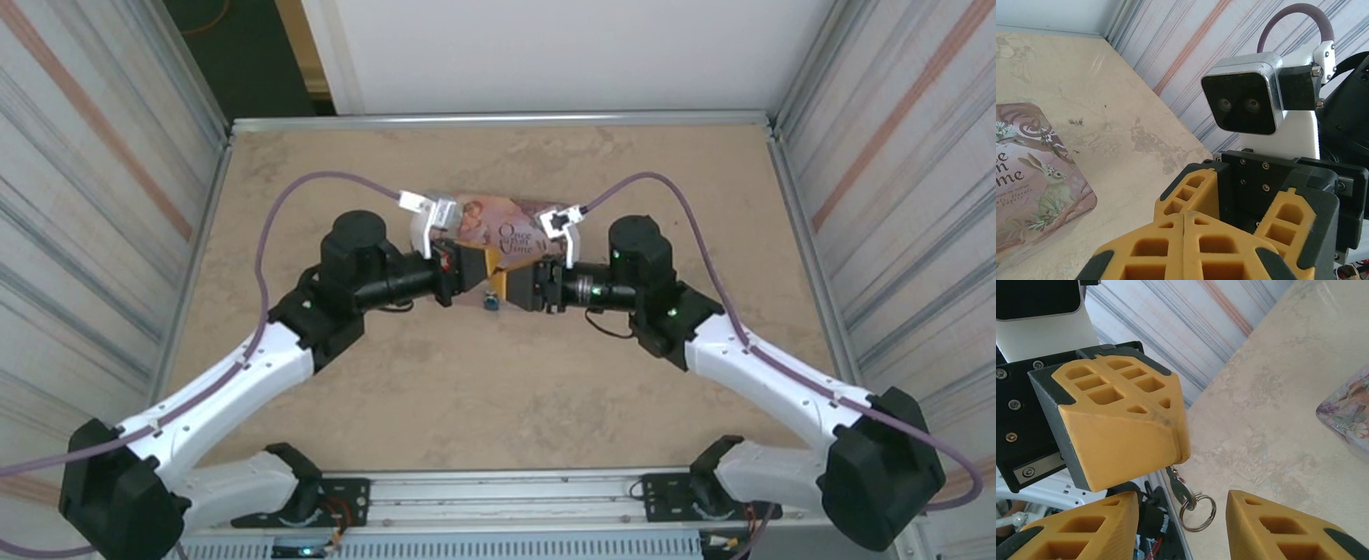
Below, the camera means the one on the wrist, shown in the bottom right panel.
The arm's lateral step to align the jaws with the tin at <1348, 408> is 17.5 centimeters right.
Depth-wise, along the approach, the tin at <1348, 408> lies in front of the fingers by 15.3 centimeters.
